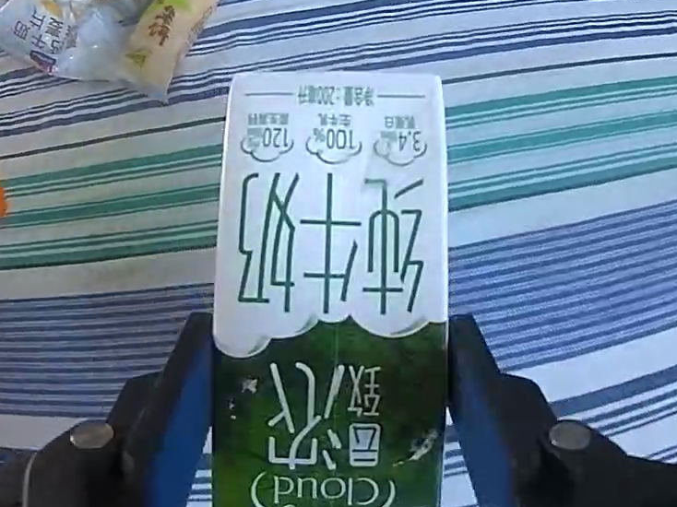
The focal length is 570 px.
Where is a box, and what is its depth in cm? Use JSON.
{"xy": [331, 227], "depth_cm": 11.7}
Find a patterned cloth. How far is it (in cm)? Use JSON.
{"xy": [628, 197], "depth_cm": 21.0}
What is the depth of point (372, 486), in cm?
10.1
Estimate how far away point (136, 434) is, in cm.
7.6
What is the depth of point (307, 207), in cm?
11.8
